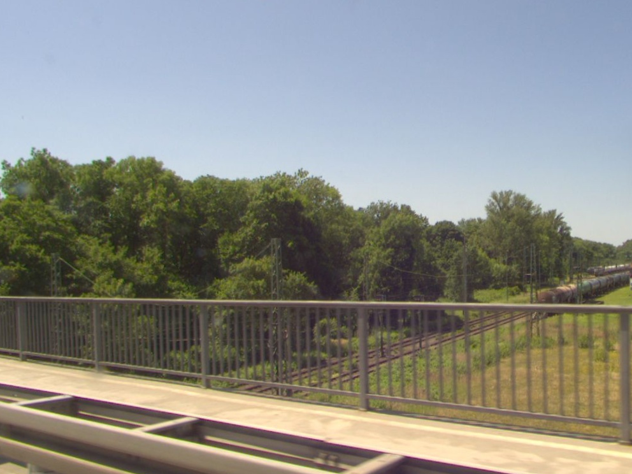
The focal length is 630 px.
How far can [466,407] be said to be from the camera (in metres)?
40.4

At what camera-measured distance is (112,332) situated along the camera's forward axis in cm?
865

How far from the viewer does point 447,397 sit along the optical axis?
42.8 m

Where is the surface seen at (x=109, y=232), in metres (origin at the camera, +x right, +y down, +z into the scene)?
(-24.02, -0.27, 79.08)

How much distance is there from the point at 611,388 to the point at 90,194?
66.9 m

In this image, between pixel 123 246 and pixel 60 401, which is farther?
pixel 123 246

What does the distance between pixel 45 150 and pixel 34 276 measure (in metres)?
25.0

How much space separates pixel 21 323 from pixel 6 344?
0.77 meters

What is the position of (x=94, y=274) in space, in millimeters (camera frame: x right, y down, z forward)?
(-21587, 3745, 66146)

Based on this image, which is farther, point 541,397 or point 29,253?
point 29,253

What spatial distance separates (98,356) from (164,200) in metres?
73.3

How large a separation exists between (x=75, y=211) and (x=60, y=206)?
1224 cm

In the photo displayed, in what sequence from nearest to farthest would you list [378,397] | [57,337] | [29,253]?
1. [57,337]
2. [378,397]
3. [29,253]

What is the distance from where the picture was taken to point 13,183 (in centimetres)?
8279

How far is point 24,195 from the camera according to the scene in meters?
80.5

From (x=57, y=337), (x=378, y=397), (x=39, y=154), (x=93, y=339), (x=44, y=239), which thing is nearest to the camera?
(x=93, y=339)

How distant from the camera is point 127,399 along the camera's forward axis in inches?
279

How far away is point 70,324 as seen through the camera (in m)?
9.51

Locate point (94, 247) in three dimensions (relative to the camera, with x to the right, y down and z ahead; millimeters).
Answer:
(-22131, 1222, 68050)

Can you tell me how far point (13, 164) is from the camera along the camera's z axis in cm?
8480

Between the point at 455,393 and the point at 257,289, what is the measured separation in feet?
99.7

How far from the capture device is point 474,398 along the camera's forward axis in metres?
43.3

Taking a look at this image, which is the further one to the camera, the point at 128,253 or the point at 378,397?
the point at 128,253
